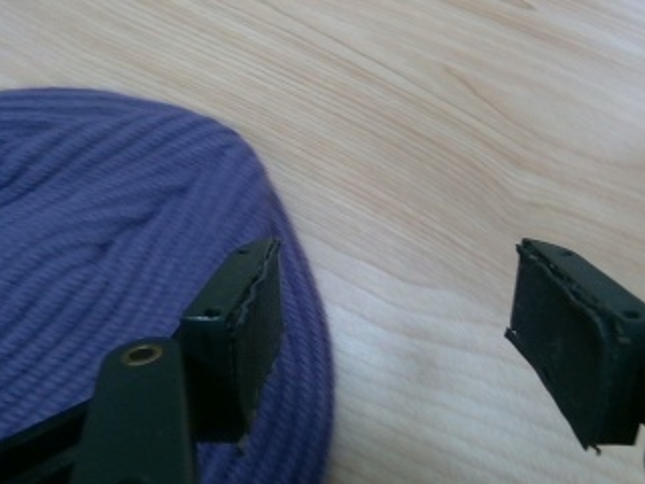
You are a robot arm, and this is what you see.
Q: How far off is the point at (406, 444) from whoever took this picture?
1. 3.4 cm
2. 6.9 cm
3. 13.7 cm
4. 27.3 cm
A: 3
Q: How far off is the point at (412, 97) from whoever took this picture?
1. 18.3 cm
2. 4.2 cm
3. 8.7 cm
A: 1
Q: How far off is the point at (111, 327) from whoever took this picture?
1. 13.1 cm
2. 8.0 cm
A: 1
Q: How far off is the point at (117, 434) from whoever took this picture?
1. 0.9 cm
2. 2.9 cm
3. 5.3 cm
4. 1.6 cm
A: 3
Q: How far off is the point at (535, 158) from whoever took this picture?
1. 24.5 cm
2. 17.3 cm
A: 2
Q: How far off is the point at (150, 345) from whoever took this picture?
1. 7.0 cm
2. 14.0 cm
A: 1
